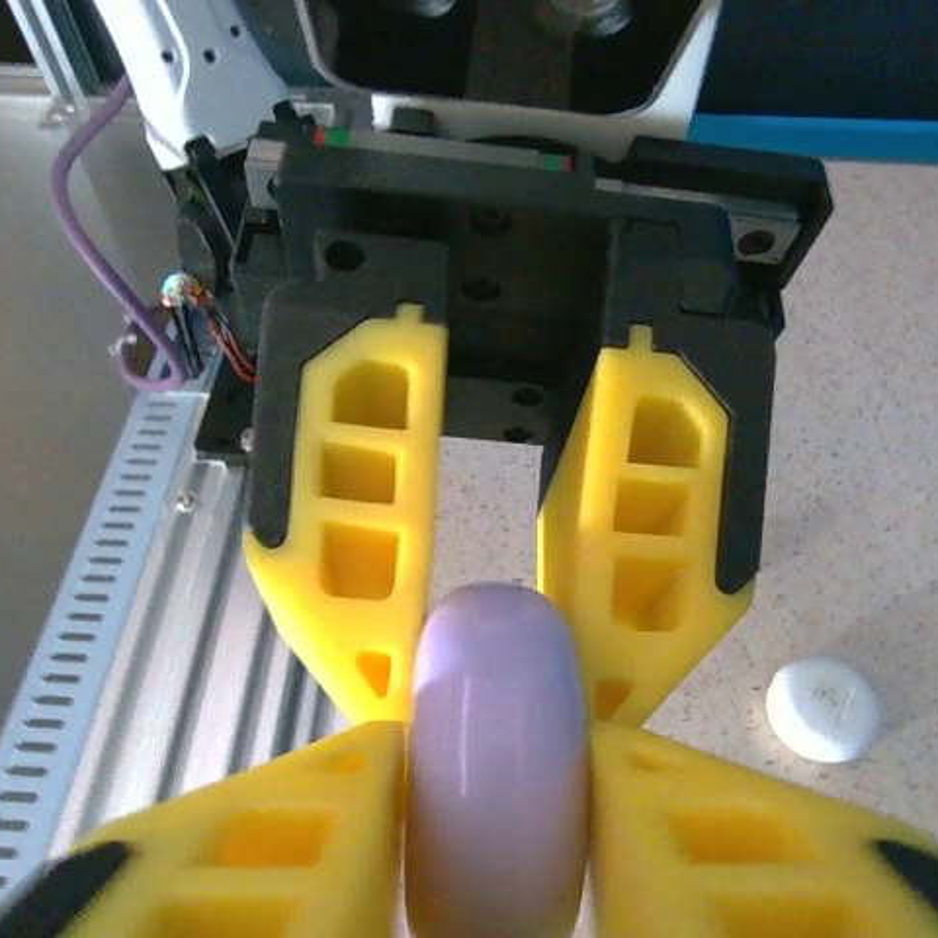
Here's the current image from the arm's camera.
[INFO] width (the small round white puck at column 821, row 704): 5.1 centimetres
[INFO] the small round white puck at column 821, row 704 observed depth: 34.7 centimetres
